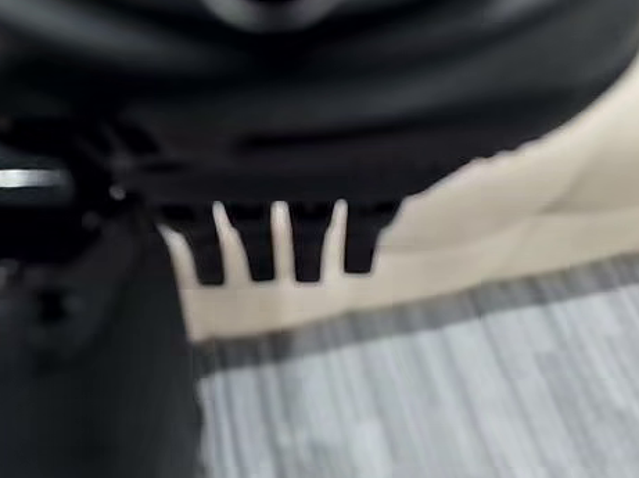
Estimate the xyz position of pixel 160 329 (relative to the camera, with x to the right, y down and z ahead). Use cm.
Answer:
(-3.0, 1.7, 7.5)

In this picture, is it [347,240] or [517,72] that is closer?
[517,72]

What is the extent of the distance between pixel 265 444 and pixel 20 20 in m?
0.60

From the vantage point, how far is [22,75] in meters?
0.05

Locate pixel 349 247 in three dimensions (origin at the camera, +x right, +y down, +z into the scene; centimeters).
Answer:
(0.9, 0.3, 12.3)

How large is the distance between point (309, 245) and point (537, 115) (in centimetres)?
7.0

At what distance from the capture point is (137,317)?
7.0cm

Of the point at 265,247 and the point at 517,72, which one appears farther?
the point at 265,247

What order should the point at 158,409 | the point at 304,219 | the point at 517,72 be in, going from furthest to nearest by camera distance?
the point at 304,219 → the point at 158,409 → the point at 517,72

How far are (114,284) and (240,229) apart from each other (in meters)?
0.04

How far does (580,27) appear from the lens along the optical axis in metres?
0.05

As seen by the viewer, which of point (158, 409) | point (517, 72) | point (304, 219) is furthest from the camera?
point (304, 219)

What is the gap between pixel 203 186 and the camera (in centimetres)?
6.8

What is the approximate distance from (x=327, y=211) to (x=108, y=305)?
5.8 cm

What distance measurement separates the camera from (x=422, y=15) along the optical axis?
48 millimetres

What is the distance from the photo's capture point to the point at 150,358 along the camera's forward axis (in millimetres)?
73

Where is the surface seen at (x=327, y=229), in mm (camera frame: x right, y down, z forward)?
(2, -2, 114)

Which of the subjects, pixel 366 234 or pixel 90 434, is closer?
pixel 90 434

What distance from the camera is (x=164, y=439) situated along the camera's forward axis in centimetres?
8.1

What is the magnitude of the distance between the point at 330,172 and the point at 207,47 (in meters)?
0.03

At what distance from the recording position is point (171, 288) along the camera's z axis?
80 mm

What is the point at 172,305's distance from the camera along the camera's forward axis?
8.0 centimetres
